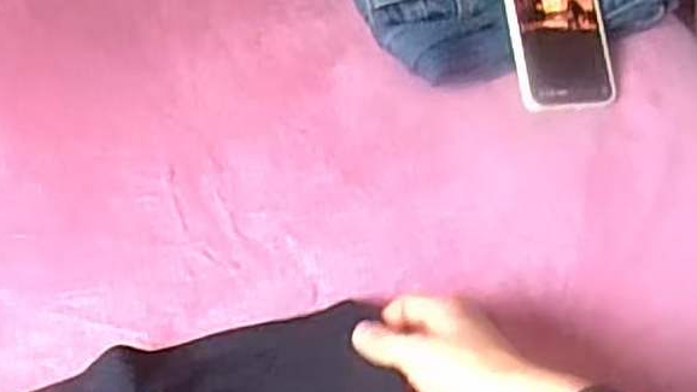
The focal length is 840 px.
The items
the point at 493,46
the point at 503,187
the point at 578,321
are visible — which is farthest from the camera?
the point at 493,46

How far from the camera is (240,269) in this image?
568mm

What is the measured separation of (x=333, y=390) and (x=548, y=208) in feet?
0.741

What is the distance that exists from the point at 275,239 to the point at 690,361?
0.950ft

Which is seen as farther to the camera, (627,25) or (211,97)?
(627,25)

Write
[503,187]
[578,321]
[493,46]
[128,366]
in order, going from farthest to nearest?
[493,46], [503,187], [578,321], [128,366]

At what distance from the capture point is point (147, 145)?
62.6 centimetres

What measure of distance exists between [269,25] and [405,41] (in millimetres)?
120

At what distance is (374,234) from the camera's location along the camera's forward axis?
0.597 m

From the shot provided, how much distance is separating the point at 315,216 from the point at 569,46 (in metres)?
0.269

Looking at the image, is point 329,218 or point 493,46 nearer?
point 329,218

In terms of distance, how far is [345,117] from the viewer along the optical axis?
66.3 cm

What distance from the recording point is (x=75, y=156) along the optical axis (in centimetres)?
61.1

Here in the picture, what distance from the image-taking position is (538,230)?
607mm

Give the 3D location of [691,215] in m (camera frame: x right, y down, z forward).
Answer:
(0.254, 0.015, 0.627)

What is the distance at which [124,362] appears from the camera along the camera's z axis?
1.618 feet

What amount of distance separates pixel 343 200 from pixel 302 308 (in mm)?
98

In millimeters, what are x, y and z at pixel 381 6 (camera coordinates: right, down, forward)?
(26, -150, 677)

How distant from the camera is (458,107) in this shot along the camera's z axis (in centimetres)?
67.2

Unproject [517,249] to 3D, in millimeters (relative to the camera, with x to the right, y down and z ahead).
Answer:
(120, 38, 596)

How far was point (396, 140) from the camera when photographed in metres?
0.652

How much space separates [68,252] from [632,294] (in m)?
0.385

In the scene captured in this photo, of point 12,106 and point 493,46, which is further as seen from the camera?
point 493,46
